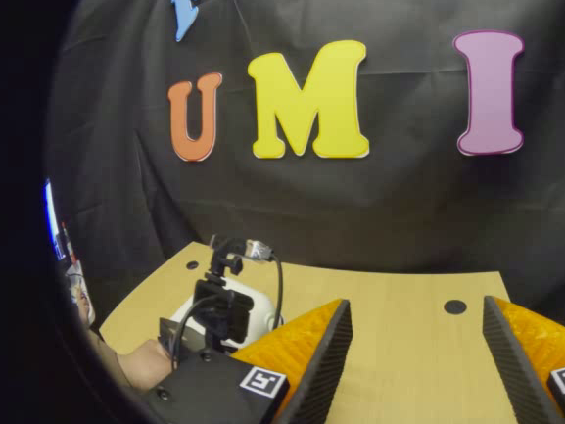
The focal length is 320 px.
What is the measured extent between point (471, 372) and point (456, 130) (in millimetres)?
587

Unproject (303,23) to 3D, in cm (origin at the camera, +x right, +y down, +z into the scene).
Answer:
(0.6, -51.0, 66.3)

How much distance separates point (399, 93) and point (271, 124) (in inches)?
13.12

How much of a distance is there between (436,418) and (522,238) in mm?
556

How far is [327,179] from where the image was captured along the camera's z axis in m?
0.800

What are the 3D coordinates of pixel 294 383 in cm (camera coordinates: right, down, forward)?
(-0.2, 6.4, 9.4)

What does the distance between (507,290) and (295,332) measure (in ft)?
2.819

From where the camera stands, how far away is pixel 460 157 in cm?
62.9

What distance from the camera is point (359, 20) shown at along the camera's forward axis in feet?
1.972

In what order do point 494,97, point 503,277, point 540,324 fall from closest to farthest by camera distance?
point 540,324, point 494,97, point 503,277

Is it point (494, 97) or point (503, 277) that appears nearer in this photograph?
point (494, 97)

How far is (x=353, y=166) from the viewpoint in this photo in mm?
757

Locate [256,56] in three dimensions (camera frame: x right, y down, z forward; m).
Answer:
(-0.104, -0.449, 0.763)

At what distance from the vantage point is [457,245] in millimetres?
719

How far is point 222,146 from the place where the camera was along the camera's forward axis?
0.911 m

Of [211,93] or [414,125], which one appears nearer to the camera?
[414,125]

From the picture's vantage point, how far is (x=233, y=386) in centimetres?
8.7

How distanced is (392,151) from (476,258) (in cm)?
38.8

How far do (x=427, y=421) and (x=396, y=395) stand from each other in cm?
8.6

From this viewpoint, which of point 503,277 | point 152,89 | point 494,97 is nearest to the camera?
point 494,97

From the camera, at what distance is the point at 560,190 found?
21.77 inches

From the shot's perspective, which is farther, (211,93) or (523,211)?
(211,93)

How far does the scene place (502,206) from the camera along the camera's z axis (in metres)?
0.630
